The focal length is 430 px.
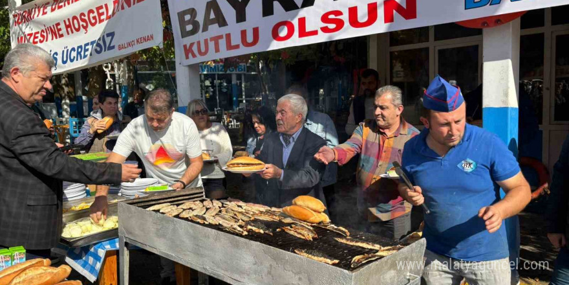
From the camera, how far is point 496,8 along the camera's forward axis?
9.74 ft

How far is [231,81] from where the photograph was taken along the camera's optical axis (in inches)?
1110

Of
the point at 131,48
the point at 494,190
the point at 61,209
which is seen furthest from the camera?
the point at 131,48

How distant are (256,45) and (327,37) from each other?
0.91 metres

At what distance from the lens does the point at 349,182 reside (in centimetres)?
856

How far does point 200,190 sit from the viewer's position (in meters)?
3.79

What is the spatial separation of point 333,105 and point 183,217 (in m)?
8.10

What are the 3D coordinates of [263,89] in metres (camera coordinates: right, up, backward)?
(-0.59, 1.49, -11.94)

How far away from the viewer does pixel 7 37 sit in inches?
444

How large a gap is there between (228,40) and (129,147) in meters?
1.60

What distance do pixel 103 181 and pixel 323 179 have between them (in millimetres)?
2494

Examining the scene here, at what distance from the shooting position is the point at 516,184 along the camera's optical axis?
2.45m

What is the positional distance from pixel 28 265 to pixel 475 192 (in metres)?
2.56

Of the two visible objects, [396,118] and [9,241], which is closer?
[9,241]

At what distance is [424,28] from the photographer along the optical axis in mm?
7516

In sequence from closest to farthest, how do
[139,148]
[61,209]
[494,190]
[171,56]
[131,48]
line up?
[494,190] → [61,209] → [139,148] → [131,48] → [171,56]

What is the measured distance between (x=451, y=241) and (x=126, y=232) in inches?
93.0

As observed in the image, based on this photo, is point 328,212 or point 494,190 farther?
point 328,212

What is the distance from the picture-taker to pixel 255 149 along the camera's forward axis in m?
5.29

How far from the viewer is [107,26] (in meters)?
5.92

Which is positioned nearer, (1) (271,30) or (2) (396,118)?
(2) (396,118)

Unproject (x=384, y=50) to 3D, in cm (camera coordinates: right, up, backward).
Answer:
(191, 175, -820)

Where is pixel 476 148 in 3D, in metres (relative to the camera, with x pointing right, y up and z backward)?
(1.13, -0.03, -2.52)
